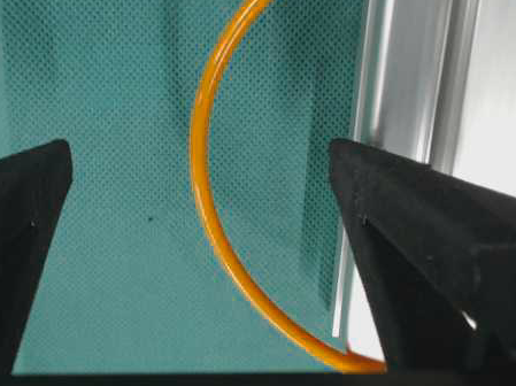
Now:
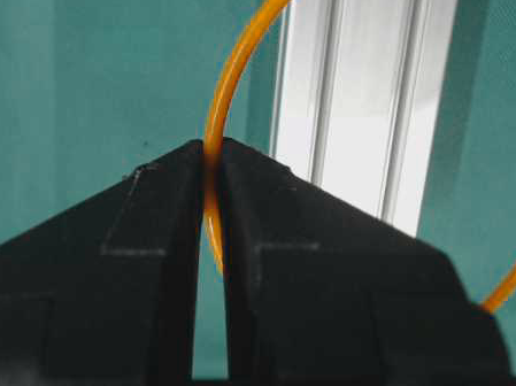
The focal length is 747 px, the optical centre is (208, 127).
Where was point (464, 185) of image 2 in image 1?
out of view
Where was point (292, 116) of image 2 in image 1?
hidden
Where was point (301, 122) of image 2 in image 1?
hidden
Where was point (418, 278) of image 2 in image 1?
on the gripper
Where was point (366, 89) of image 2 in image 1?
[509, 150]
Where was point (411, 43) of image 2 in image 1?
out of view
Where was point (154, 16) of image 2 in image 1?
[163, 32]
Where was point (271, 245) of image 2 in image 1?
on the gripper
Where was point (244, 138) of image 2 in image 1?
[303, 217]
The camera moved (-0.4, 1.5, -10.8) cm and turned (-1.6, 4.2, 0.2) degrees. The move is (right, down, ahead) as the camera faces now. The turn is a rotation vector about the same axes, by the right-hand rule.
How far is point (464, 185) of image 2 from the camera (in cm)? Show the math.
Same point in image 1: out of view, so can't triangulate
Depth by eye ≈ 32.9 cm
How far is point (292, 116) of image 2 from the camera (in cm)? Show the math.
Same point in image 1: hidden, so can't triangulate
Depth by eye ≈ 28.4 cm
